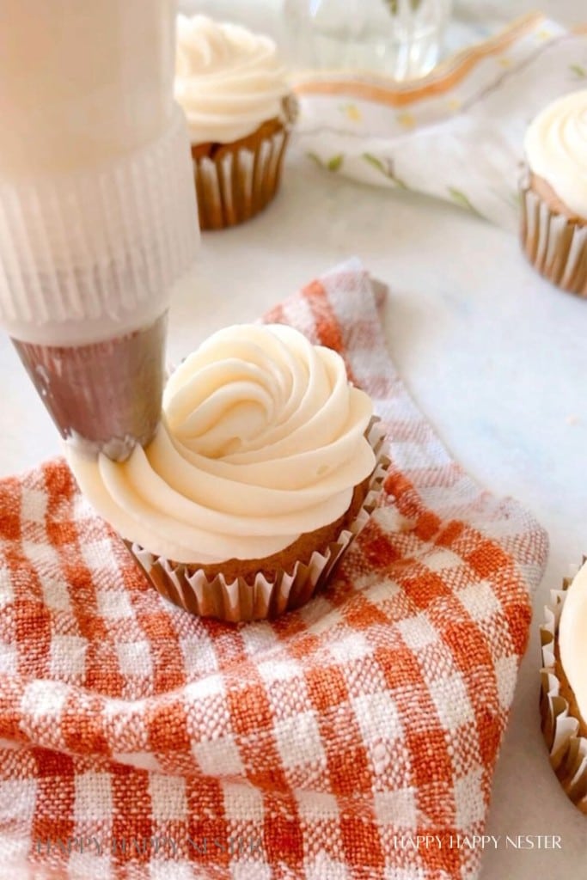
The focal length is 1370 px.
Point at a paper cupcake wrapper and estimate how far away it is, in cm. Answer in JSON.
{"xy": [261, 587], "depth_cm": 32.7}
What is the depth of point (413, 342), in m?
0.44
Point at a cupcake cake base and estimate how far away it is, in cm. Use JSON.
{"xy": [241, 174], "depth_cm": 46.7}
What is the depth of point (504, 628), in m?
0.31
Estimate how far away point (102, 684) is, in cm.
31.9
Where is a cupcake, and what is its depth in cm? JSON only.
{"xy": [246, 475], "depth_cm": 31.4}
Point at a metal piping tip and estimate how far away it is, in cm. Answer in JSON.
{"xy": [102, 388], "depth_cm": 27.0}
